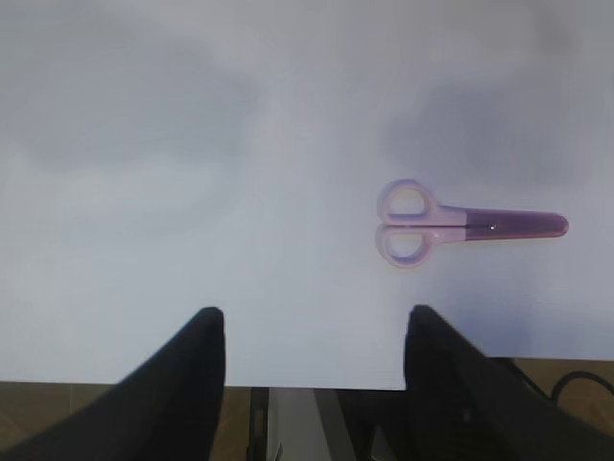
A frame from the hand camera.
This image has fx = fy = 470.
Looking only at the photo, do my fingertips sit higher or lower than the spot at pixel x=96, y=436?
higher
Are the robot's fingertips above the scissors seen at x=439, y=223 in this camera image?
no
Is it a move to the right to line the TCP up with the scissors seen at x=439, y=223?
yes
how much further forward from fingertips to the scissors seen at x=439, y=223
18.0 cm
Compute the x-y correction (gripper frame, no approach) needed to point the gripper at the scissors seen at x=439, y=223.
8.0 cm to the right and 3.7 cm down
